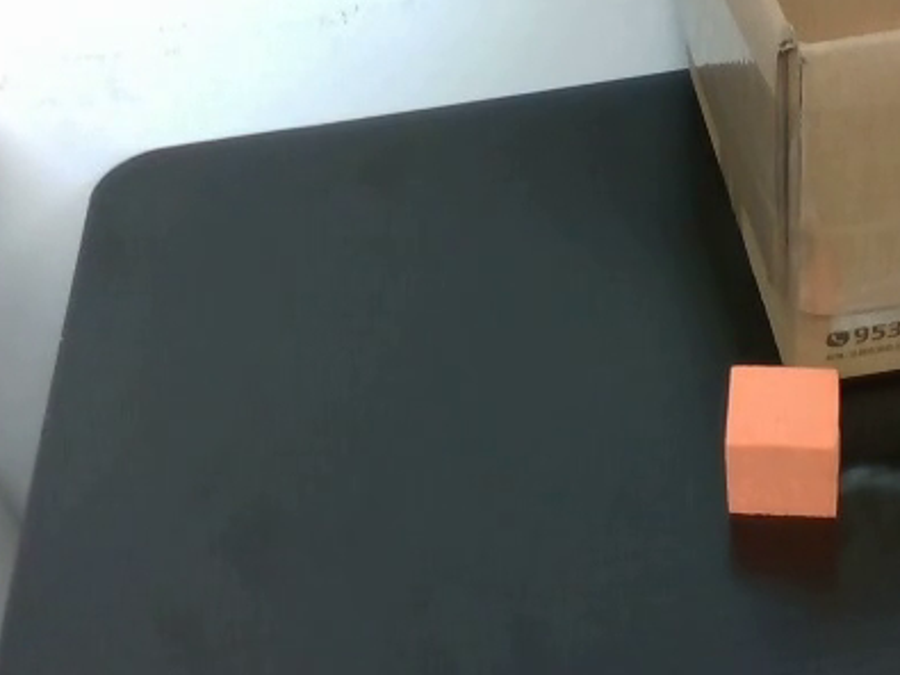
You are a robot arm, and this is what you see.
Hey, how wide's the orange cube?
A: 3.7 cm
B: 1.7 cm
A
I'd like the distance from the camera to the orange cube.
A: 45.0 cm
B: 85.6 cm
A
